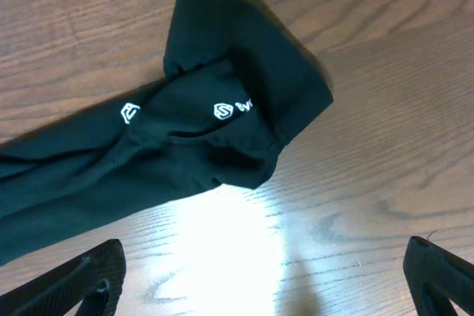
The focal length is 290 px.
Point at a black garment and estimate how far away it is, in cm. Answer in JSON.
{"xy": [97, 168], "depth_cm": 29.1}
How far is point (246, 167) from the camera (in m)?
0.295
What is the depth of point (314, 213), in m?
0.339
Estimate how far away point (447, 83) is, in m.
0.309
